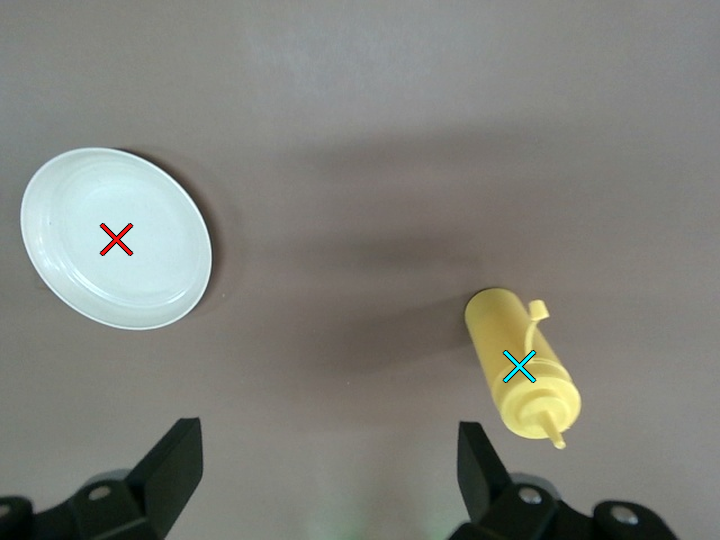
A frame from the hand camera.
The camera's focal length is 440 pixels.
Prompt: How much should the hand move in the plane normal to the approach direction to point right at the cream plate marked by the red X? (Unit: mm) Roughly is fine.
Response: 253 millimetres left, then 59 millimetres up.

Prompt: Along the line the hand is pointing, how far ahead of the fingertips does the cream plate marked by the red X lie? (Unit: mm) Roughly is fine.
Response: 315 millimetres.

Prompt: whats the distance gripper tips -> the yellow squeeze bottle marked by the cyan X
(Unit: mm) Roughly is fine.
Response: 229 millimetres.

